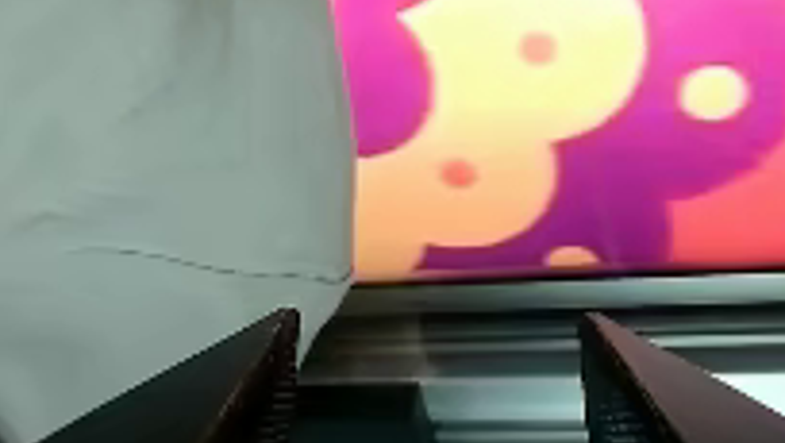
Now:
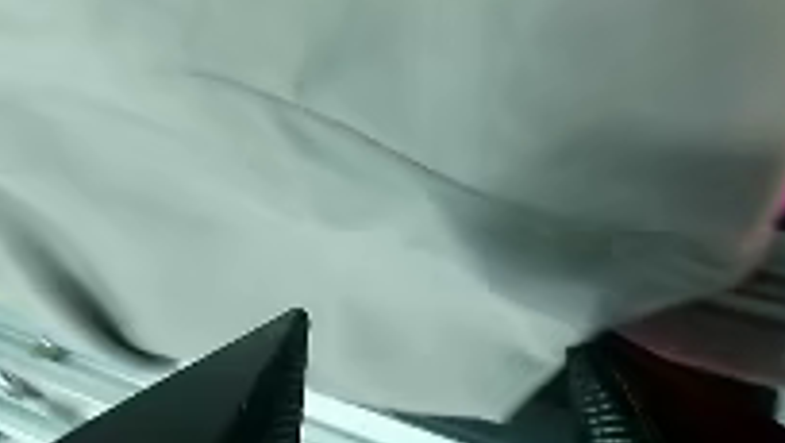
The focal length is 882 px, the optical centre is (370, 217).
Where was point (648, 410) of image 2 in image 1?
on the gripper
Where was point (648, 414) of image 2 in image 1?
on the gripper
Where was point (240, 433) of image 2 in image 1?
on the gripper
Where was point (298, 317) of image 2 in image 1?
on the gripper
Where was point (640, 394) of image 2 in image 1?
on the gripper
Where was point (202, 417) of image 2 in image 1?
on the gripper
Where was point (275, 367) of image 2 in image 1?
on the gripper
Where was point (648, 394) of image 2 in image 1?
on the gripper
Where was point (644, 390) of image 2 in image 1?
on the gripper
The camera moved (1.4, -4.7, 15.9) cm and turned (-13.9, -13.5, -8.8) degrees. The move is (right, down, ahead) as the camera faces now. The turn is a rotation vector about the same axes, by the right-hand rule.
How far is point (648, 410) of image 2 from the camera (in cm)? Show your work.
Same point in image 1: it moves with the camera, so can't triangulate
Estimated depth ≈ 12.5 cm
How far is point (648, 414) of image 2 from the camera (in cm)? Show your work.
Same point in image 1: it moves with the camera, so can't triangulate
Estimated depth ≈ 12.5 cm
